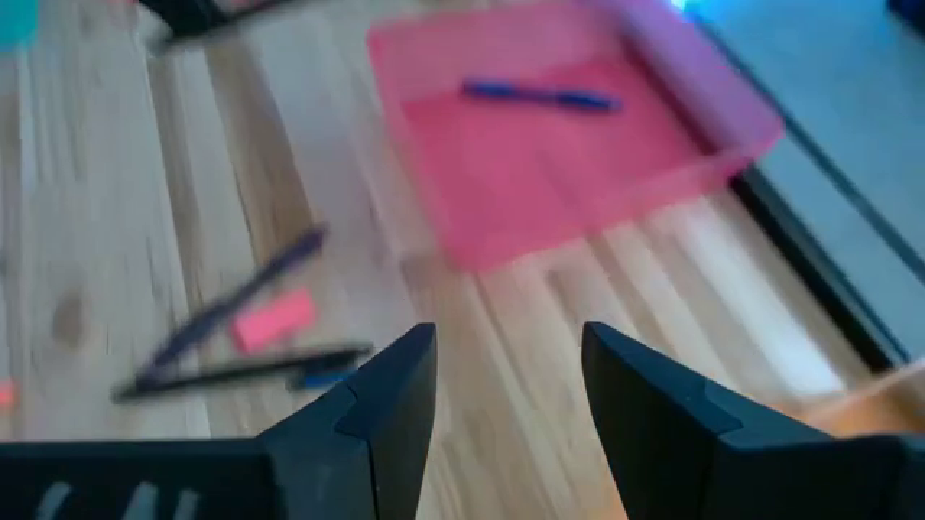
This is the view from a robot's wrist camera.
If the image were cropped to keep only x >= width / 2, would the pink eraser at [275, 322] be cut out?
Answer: yes
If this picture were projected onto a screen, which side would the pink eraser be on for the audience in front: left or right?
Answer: left
